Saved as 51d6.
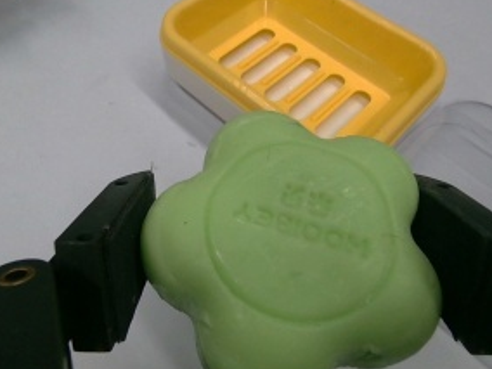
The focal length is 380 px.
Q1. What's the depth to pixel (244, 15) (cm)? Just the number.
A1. 22.6

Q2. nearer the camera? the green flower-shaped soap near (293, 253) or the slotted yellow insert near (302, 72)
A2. green flower-shaped soap

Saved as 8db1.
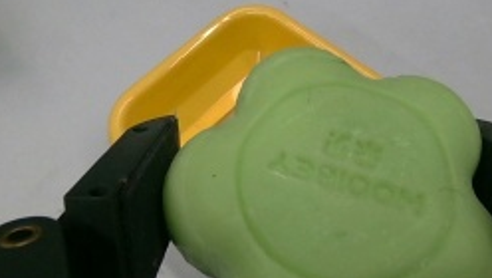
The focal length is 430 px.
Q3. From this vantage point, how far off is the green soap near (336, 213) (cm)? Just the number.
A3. 6.3

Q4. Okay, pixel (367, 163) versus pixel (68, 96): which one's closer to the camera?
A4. pixel (367, 163)

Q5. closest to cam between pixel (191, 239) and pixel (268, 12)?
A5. pixel (191, 239)

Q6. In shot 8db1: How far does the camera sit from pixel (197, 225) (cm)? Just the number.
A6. 6.8

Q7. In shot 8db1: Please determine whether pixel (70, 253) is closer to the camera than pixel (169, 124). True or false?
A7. True

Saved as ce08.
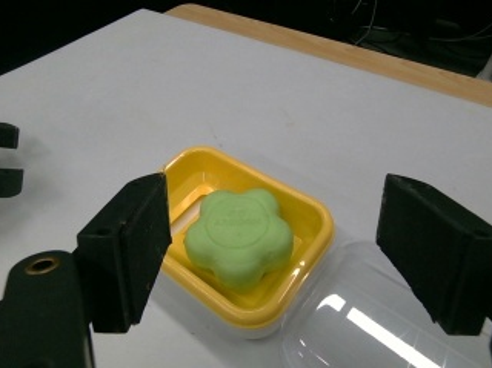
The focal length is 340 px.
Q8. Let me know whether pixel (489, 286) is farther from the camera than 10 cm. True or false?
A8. False

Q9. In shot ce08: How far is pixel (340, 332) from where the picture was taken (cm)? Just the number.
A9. 19.6

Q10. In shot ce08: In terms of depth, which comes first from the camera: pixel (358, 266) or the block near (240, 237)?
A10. block near (240, 237)

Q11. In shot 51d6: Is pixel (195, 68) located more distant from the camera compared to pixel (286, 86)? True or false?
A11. False

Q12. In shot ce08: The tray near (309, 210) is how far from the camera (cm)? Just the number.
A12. 21.6

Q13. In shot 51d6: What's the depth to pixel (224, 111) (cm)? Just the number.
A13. 18.6

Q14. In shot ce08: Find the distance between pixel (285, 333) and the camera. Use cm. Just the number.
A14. 19.8

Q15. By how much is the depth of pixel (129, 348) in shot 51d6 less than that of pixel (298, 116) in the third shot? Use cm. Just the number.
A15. 18.1

